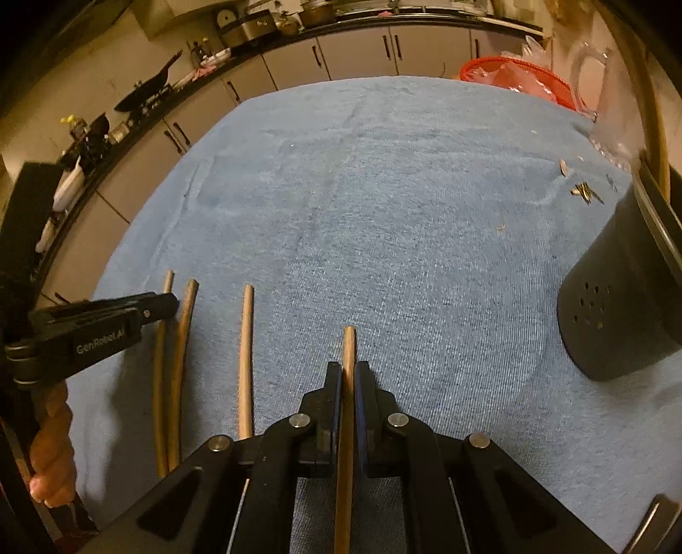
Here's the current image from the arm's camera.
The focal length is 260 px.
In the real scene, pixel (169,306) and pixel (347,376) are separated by 141 mm, point to point.
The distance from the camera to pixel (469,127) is 194 mm.
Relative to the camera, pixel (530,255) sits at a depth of 129 mm.
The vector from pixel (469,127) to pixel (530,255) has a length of 157 mm.
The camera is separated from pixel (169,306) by 163 mm.
